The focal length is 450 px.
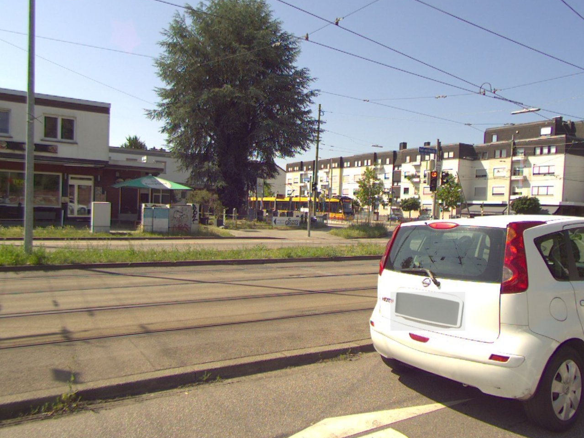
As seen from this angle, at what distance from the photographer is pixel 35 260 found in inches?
365

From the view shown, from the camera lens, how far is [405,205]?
252ft

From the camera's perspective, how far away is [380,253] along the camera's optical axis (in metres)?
4.37

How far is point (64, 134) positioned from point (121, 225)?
9.71 m

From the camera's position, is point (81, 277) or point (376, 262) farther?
point (81, 277)

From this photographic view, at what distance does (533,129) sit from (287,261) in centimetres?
6985

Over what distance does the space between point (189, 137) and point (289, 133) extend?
10807mm

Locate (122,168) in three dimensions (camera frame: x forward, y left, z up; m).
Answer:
(29.72, 11.49, 3.27)

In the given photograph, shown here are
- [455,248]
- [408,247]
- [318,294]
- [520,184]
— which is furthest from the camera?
[520,184]

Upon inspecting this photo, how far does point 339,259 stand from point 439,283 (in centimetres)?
970

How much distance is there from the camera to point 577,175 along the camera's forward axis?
6688 centimetres

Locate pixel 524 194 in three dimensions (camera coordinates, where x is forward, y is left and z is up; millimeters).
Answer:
(62916, -31383, 3224)

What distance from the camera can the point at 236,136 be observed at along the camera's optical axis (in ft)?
123

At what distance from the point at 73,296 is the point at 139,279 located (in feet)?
6.13

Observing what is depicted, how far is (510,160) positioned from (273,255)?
219 feet

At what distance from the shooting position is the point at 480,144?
242 feet

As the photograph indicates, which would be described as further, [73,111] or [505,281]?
[73,111]

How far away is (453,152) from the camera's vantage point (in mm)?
73844

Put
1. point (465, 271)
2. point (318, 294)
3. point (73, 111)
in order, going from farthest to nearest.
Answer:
point (73, 111)
point (318, 294)
point (465, 271)

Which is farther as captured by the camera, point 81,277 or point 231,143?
point 231,143

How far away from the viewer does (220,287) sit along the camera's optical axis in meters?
8.24

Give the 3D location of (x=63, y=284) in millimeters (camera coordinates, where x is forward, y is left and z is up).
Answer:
(7632, 3994, -1099)

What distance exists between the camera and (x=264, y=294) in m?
7.68
